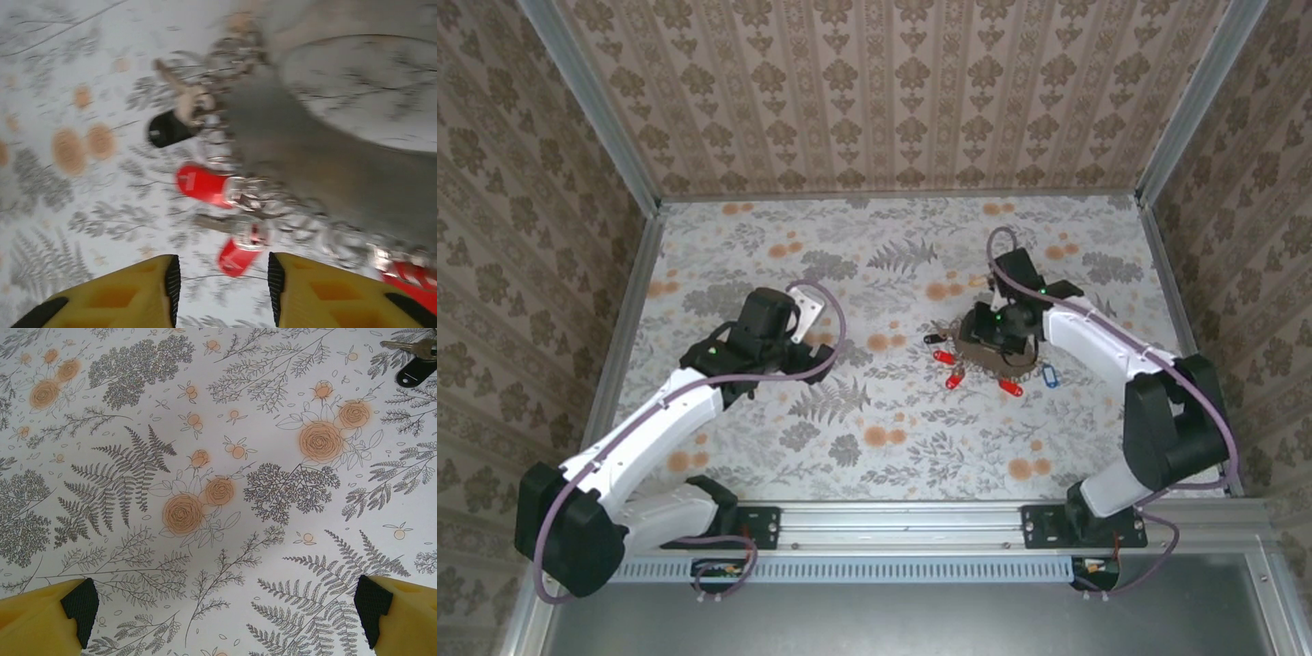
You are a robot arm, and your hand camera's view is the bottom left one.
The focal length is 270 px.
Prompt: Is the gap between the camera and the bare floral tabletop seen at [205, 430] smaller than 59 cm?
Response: yes

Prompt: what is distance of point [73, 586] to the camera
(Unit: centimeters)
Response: 8.2 cm

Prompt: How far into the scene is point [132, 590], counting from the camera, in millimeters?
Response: 245 mm

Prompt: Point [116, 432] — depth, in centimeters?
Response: 29.1 cm

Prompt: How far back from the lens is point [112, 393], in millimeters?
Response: 306 mm

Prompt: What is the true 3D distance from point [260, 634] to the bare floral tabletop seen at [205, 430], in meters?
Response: 0.194 m

